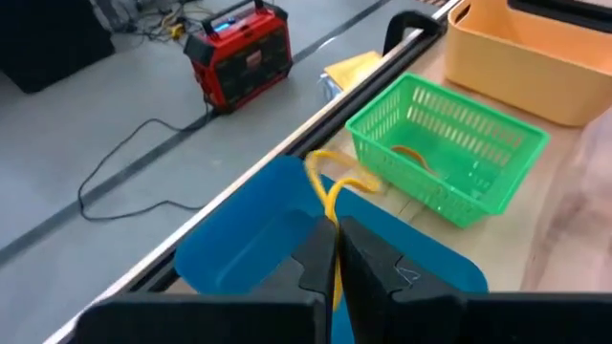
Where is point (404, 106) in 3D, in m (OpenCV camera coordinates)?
(0.110, -0.079, 0.357)

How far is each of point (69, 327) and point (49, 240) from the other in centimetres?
136.5

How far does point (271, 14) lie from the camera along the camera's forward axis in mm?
1486

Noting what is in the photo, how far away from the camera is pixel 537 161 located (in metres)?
0.327

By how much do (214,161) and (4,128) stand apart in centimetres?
129.8

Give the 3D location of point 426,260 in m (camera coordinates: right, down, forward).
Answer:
(0.087, 0.064, 0.230)

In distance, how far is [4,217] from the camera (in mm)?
1353

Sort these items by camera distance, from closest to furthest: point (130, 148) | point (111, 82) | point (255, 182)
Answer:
point (255, 182) < point (130, 148) < point (111, 82)

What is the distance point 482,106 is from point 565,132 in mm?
132

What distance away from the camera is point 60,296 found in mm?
1119

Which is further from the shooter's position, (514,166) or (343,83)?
(343,83)

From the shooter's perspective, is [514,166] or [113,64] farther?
[113,64]

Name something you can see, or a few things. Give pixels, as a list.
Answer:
- yellow rubber band (333, 186)

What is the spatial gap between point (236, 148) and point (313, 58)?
2.650 ft

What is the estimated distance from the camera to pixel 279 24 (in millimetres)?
1522

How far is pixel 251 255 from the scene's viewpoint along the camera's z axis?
0.282m

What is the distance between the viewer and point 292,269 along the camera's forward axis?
67 mm

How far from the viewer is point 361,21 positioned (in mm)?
2133
